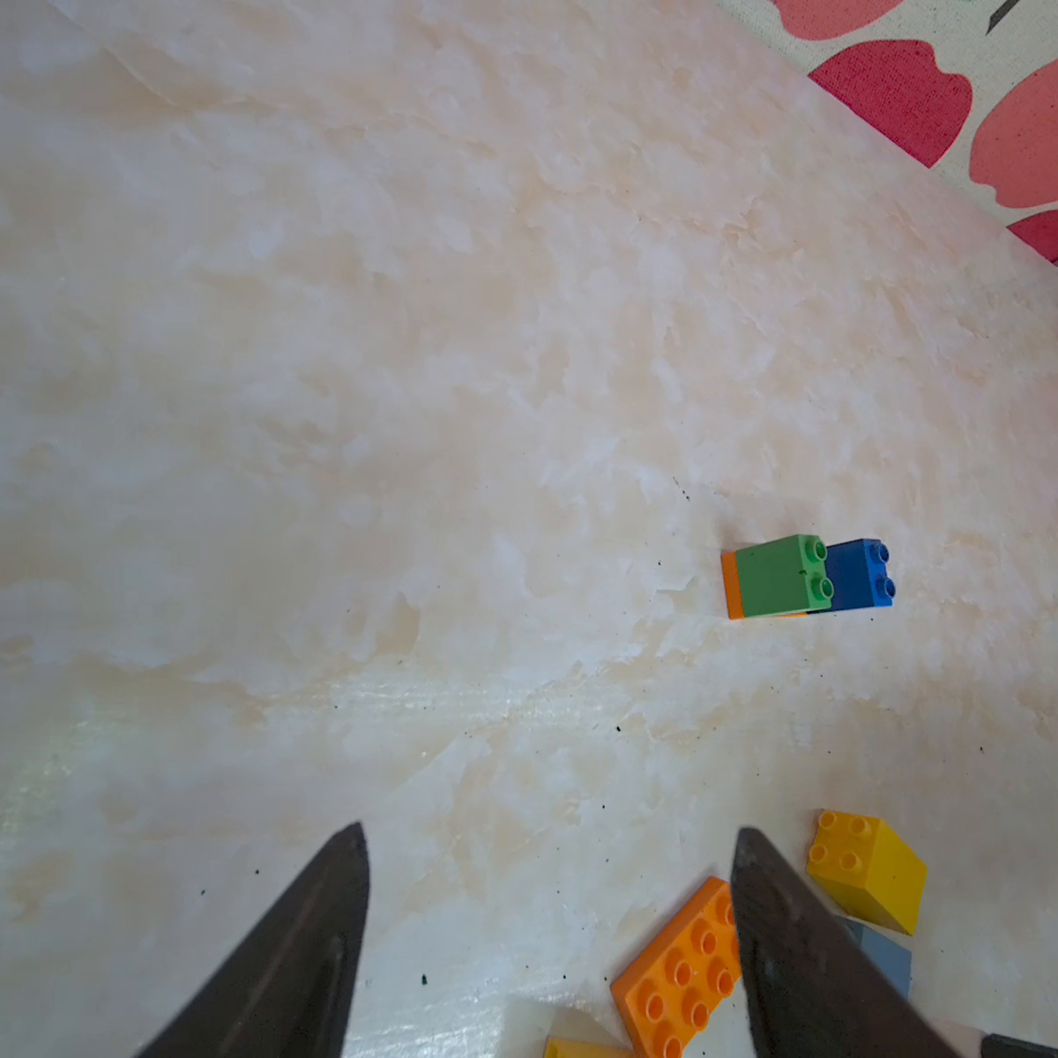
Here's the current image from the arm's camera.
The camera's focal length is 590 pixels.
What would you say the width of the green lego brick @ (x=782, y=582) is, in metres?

roughly 0.039 m

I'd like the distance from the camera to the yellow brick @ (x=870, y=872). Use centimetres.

roughly 26.7 cm

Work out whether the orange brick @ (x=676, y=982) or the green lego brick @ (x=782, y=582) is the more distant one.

the green lego brick

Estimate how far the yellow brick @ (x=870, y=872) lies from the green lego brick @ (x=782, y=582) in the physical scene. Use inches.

roughly 5.0 in

